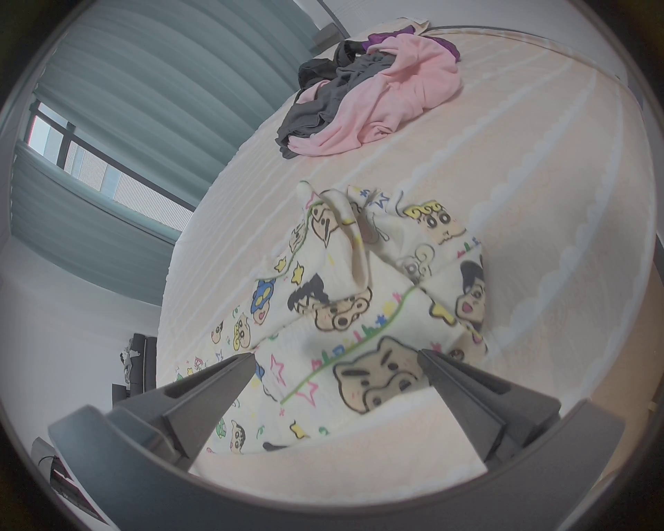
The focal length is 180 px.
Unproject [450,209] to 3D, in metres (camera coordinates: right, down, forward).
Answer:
(0.102, -0.048, 0.132)

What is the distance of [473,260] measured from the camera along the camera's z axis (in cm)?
10.6

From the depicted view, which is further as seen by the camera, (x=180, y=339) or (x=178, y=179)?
(x=178, y=179)

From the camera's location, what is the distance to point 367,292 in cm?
11.7

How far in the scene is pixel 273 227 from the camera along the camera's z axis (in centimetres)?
27.7

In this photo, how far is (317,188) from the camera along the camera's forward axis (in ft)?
0.816

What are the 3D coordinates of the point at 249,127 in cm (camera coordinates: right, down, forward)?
(-61.5, -104.5, 107.3)

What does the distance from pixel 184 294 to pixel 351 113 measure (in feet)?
2.228

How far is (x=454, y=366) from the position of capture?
6.5 cm

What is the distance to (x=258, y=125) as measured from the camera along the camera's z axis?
108.8 centimetres

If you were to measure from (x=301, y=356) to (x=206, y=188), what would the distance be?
5.606 ft

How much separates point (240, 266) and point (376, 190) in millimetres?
254

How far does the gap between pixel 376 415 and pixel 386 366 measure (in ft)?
0.200

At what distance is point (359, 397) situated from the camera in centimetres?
8.6

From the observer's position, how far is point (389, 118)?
0.625 ft

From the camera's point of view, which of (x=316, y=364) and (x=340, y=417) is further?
(x=316, y=364)

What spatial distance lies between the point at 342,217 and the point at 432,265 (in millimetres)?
78

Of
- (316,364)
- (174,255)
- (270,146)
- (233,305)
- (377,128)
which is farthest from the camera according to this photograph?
(174,255)

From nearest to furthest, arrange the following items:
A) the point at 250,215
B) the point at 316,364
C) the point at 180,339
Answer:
1. the point at 316,364
2. the point at 250,215
3. the point at 180,339

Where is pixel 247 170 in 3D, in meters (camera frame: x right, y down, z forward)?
(-0.296, -0.337, 0.549)

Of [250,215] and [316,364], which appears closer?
[316,364]

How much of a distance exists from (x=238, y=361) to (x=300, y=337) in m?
0.057

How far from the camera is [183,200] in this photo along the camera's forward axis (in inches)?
50.40
